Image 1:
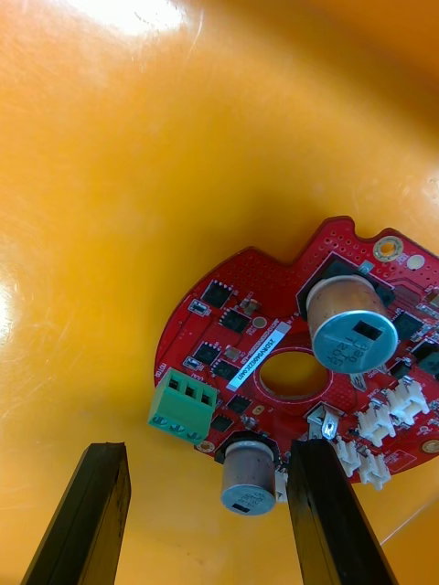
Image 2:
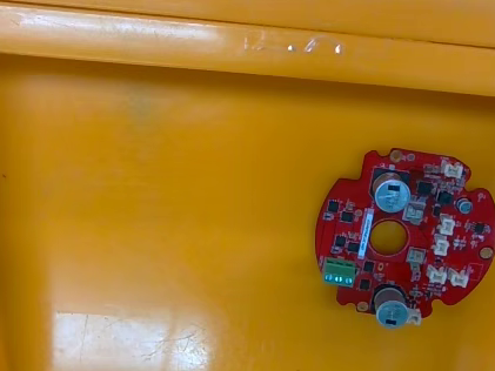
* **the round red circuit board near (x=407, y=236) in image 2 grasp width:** 0.092 m
